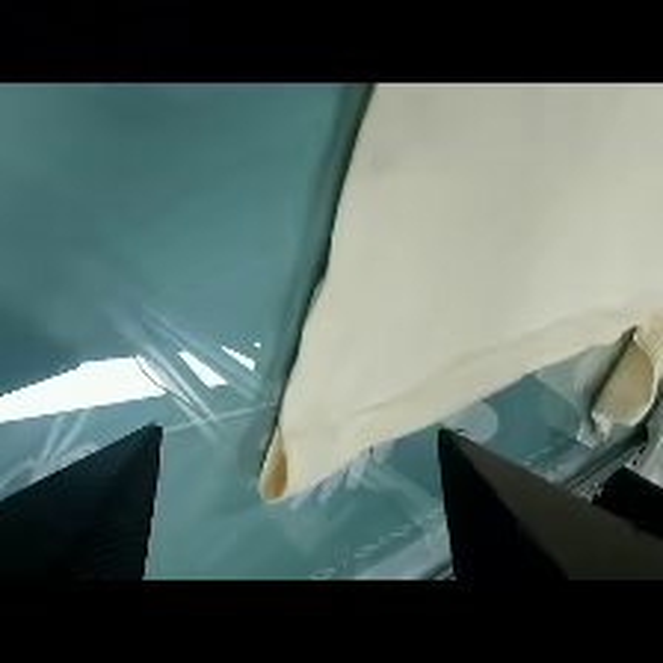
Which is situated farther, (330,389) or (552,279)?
(552,279)

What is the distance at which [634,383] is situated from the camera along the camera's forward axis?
0.604m

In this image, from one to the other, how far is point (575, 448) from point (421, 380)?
0.341m

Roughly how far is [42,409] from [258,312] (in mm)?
70

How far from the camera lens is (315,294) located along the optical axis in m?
0.231

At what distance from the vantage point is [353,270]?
0.242 m

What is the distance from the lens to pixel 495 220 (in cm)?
29.8

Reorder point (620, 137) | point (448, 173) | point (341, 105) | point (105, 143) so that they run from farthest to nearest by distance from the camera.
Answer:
point (620, 137)
point (448, 173)
point (341, 105)
point (105, 143)

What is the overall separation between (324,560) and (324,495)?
0.048 meters

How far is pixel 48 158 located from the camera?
14.5cm

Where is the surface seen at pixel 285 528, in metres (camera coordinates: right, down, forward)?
(-0.010, 0.076, 0.292)

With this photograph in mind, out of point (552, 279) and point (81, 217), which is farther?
point (552, 279)

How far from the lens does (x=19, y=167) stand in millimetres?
142

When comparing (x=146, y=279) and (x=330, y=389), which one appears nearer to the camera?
(x=146, y=279)

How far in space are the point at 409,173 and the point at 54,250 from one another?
0.126 meters

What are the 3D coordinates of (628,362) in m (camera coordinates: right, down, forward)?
(0.263, 0.016, 0.584)

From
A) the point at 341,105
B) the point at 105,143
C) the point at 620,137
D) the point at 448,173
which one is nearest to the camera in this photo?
the point at 105,143

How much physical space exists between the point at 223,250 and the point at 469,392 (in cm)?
20.8

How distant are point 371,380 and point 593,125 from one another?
0.521 ft

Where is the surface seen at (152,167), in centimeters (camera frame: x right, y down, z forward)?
(-3.6, -4.1, 16.4)

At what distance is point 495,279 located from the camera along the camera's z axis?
1.069 feet

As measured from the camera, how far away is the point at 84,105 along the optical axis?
145 millimetres

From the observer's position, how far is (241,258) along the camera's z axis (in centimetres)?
20.0
